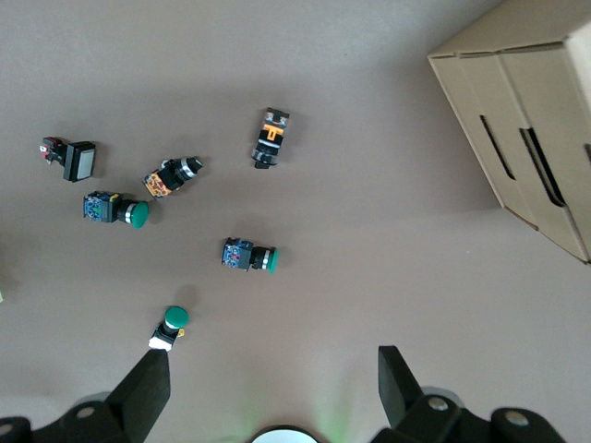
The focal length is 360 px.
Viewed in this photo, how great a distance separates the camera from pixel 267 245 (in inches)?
21.22

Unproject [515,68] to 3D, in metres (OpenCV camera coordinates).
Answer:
(0.167, -0.118, 0.270)

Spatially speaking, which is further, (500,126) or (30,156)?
(30,156)

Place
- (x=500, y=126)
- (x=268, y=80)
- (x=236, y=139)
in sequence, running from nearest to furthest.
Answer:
(x=500, y=126), (x=268, y=80), (x=236, y=139)

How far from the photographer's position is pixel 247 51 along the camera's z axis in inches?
17.07

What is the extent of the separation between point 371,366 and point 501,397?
10.34 inches

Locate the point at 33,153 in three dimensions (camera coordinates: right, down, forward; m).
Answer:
(-0.362, -0.095, 0.484)

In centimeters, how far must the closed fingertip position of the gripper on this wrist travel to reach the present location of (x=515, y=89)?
28.1

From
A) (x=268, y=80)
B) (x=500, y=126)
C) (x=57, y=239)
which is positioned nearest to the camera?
(x=500, y=126)

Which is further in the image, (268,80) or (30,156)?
(30,156)

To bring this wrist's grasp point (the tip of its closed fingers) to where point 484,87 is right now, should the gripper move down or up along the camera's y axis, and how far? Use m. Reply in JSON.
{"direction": "up", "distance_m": 0.190}

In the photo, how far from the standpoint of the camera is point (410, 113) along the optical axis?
1.518ft

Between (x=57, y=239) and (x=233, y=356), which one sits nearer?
(x=57, y=239)

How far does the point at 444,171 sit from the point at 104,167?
471mm

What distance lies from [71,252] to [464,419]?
0.595 metres

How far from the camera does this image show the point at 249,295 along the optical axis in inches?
22.65

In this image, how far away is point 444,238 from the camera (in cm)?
53.4

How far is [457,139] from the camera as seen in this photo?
0.476 m

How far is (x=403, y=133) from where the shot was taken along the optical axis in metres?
0.473

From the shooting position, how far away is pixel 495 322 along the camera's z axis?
595 mm

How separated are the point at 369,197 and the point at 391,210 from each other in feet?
0.131

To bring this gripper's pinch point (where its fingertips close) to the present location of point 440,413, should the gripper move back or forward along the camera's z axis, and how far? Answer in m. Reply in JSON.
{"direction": "back", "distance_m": 0.065}

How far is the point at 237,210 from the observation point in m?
0.517

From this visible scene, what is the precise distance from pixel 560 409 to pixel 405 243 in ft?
1.602

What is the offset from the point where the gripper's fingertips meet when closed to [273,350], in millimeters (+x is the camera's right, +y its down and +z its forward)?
(-31, 162, 456)

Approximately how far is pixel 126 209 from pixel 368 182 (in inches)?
13.30

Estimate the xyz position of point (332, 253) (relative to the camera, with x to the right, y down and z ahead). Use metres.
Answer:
(0.053, 0.046, 0.545)
